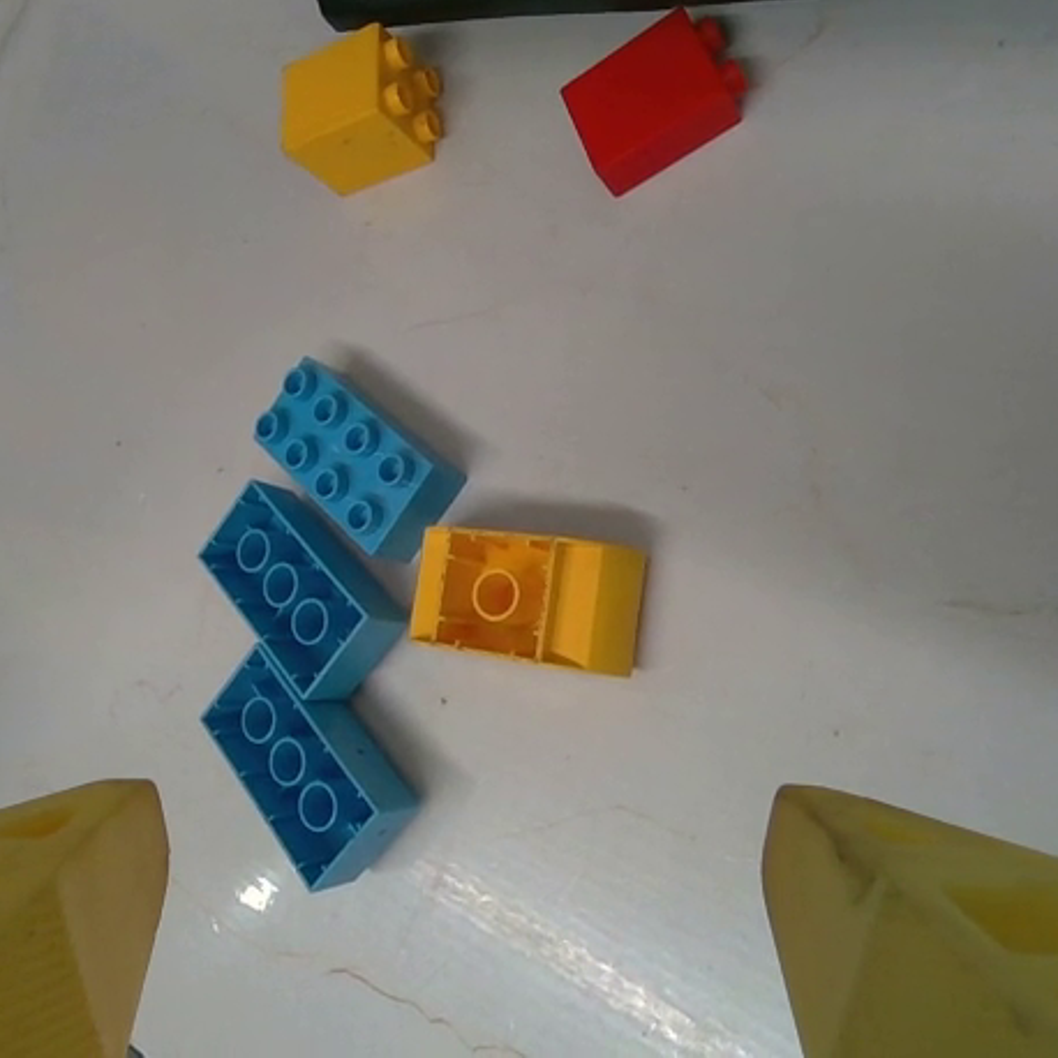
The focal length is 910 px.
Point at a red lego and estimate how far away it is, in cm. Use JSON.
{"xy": [666, 93], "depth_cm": 23.6}
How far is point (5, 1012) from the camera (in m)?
0.06
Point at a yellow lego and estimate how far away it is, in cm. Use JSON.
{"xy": [361, 123], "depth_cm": 27.4}
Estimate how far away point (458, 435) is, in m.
0.27
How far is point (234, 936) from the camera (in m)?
0.28
